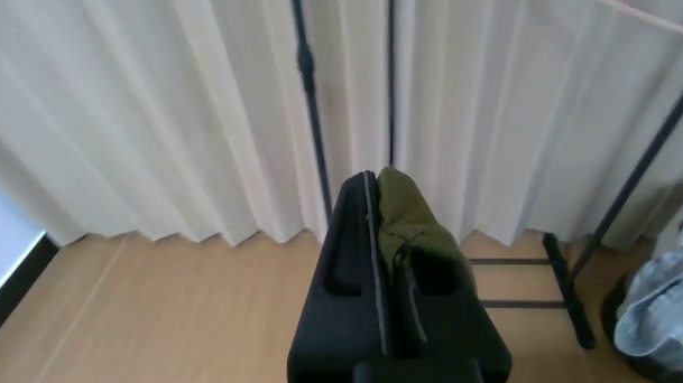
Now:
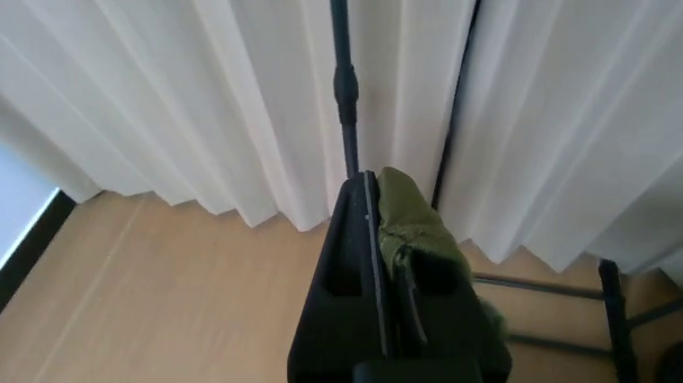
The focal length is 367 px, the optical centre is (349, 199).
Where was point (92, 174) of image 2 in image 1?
[78, 217]
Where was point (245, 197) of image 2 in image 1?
[228, 215]
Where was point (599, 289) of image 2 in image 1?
[545, 256]
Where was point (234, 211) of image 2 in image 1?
[217, 235]
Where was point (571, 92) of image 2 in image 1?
[470, 72]
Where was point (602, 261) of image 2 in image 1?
[544, 234]
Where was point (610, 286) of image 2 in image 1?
[552, 252]
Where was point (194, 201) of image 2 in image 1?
[176, 233]
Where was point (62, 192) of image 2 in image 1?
[47, 235]
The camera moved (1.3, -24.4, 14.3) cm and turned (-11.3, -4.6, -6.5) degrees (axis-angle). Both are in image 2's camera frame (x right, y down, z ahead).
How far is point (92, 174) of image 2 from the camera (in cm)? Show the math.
Match in image 1: (78, 217)
Lens distortion: small
Corrected for the turn = (78, 217) rotated by (11.3, 4.6, 6.5) degrees = (121, 117)
Disparity in y = 117 - 174 = -57 px
Pixels from centre = 117 - 199 = -82 px
Depth = (focal length * move down - pixels from centre * move ahead) / disparity = (367 * (-24.4) - (-82) * 14.3) / (-57) = (-8954.8 - (-1172.6)) / (-57) = -7782.2 / (-57) = 136.5 cm
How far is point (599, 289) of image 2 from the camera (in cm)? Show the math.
Match in image 1: (545, 256)
Lens distortion: small
Corrected for the turn = (545, 256) rotated by (11.3, 4.6, 6.5) degrees = (577, 208)
Disparity in y = 208 - 289 = -81 px
Pixels from centre = 208 - 199 = 9 px
Depth = (focal length * move down - pixels from centre * move ahead) / disparity = (367 * (-24.4) - 9 * 14.3) / (-81) = (-8954.8 - 128.7) / (-81) = -9083.5 / (-81) = 112.1 cm
